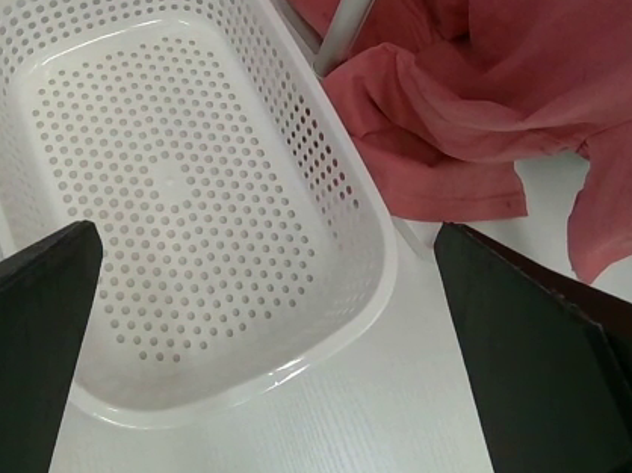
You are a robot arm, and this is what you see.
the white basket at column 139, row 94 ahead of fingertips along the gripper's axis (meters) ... 0.297
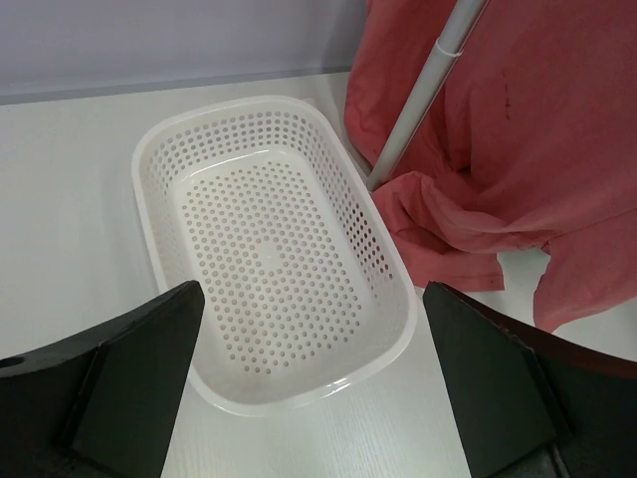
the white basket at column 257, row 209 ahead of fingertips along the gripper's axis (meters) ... 0.286
